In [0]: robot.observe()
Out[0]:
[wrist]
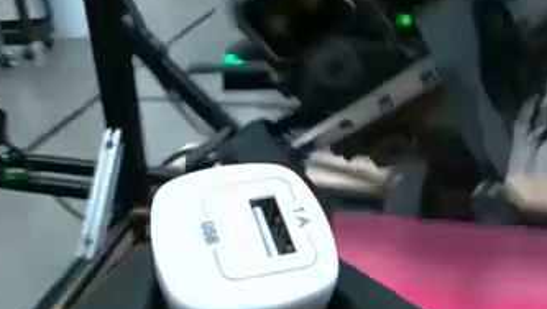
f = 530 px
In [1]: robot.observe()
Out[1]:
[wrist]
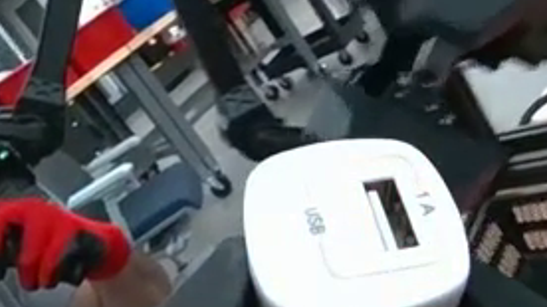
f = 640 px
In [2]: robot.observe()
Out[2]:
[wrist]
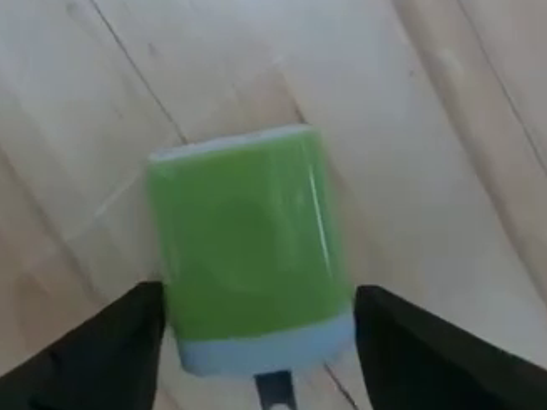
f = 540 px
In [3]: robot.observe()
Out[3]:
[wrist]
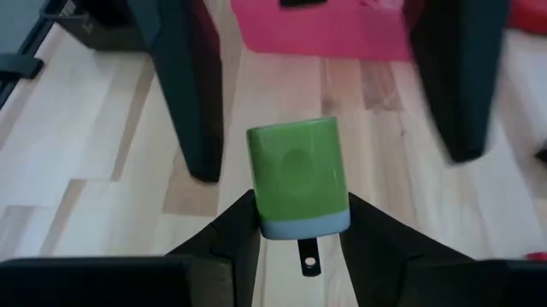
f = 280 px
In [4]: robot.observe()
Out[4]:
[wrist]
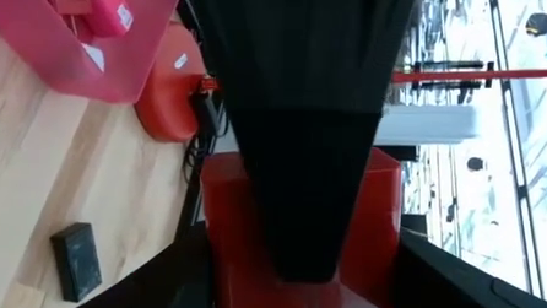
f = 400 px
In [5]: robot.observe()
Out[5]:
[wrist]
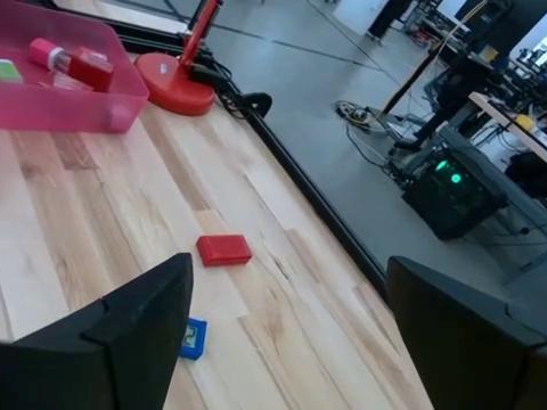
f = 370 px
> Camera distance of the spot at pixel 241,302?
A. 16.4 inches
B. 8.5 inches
A
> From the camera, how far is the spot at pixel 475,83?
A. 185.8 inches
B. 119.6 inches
B
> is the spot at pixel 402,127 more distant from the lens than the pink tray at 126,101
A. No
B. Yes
B
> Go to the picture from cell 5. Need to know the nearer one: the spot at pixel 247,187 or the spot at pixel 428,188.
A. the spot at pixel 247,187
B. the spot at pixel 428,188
A
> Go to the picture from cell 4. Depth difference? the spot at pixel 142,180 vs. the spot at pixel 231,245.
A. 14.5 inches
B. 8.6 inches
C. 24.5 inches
A
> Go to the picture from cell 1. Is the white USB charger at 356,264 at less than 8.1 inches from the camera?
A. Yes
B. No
A
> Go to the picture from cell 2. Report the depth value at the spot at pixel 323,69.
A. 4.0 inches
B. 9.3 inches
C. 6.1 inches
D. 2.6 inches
A
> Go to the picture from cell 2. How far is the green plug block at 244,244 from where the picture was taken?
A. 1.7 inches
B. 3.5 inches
B
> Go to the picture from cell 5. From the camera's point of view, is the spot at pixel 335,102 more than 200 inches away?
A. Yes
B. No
B
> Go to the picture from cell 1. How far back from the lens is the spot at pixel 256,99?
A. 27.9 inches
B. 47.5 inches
A
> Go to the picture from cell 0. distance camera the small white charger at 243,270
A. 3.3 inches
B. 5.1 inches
A
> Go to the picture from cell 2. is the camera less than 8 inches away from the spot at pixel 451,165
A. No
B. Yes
B
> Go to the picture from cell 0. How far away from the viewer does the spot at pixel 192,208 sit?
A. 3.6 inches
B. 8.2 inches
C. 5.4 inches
A
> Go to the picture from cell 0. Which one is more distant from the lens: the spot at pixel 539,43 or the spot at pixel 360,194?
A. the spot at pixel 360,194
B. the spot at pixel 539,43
A
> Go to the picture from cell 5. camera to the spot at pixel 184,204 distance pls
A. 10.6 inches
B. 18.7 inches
B
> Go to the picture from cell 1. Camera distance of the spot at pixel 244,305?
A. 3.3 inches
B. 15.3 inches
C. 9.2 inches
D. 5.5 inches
A
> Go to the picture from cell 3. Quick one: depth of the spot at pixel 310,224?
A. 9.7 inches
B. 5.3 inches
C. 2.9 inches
C
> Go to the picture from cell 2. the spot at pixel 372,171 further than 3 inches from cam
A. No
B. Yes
B
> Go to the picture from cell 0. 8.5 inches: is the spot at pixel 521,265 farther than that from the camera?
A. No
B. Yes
B
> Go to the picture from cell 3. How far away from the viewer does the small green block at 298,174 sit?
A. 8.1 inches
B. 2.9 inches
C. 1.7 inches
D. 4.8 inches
B
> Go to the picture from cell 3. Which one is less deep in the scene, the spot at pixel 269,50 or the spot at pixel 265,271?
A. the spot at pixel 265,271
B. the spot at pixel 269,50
A
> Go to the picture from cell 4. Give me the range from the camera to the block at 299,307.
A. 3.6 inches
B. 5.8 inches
A
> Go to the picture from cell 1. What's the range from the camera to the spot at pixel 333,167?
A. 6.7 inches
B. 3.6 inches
B
